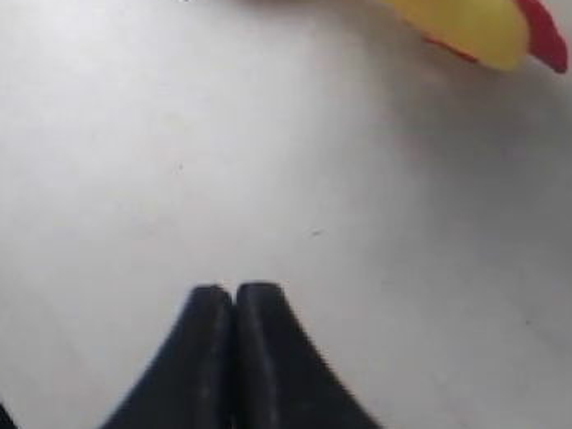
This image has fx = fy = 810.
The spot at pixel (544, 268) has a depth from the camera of 36.8 cm.
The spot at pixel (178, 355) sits 9.5 cm from the camera.
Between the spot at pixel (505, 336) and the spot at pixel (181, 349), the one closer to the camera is the spot at pixel (181, 349).
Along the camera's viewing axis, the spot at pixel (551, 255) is 36.9 cm out.
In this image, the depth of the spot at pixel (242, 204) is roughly 40.0 cm.
